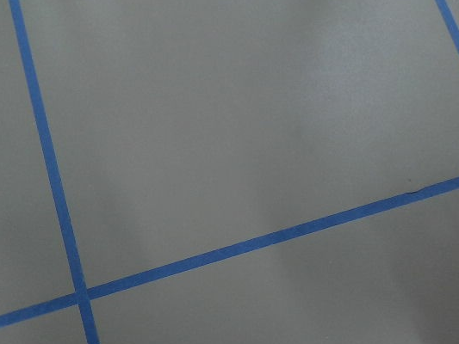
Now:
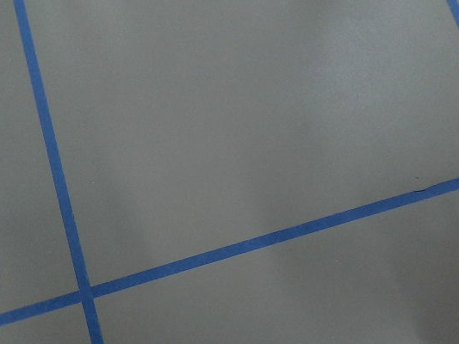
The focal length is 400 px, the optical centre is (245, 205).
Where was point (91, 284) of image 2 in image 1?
[88, 286]
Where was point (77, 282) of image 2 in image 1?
[74, 284]
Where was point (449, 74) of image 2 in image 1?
[441, 78]
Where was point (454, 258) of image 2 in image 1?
[446, 259]
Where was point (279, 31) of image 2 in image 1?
[273, 35]
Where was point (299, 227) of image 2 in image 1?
[293, 229]
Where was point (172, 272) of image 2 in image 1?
[168, 274]
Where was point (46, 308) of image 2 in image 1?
[42, 310]
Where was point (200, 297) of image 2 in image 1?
[195, 298]
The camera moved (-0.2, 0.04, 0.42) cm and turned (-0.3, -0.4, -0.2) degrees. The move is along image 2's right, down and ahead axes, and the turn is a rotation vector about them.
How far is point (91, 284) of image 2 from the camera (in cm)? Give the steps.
In image 1: (88, 286)
Lens distortion: small
Corrected for the turn = (88, 286) rotated by (0.3, 0.4, 0.2) degrees = (91, 283)
Parallax in y = 283 - 284 = -1 px, too small to triangulate
Depth: about 34.6 cm
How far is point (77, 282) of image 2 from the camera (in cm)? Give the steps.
In image 1: (74, 284)
Lens distortion: small
Corrected for the turn = (74, 284) rotated by (0.3, 0.4, 0.2) degrees = (77, 281)
Parallax in y = 281 - 282 = -1 px, too small to triangulate
Depth: about 34.6 cm
